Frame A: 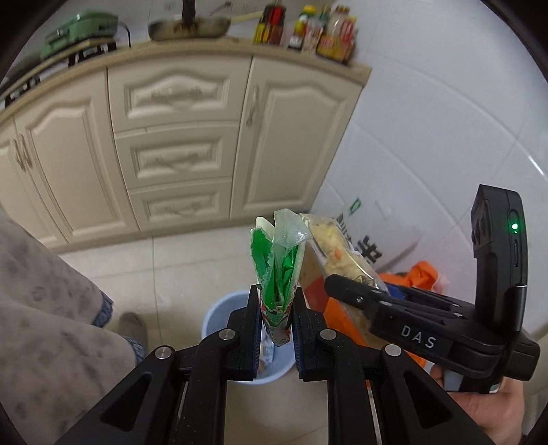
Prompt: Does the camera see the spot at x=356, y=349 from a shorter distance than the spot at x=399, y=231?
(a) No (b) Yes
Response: b

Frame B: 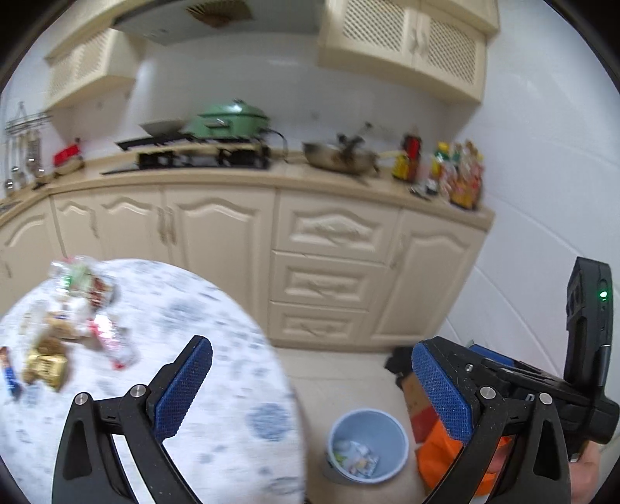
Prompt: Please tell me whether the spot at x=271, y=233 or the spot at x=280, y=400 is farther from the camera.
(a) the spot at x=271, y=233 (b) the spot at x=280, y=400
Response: a

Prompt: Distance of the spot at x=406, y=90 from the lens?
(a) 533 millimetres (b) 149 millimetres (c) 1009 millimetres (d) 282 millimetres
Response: c

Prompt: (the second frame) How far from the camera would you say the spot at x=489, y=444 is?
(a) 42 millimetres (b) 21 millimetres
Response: a

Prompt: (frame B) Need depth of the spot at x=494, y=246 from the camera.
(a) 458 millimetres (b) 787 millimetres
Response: b

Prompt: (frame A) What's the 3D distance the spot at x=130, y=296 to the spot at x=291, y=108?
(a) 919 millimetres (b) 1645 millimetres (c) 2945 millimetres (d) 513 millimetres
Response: a

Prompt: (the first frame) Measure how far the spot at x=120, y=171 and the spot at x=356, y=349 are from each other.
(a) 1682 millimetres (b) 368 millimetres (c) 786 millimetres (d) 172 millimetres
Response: c

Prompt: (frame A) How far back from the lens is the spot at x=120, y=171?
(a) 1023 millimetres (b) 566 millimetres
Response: b

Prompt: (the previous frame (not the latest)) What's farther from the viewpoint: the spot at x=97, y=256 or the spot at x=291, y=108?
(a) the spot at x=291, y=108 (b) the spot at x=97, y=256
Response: b

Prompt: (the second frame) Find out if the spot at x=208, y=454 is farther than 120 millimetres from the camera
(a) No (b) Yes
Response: b

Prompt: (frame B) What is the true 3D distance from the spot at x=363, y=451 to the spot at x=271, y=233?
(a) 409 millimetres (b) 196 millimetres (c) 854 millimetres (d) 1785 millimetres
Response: c

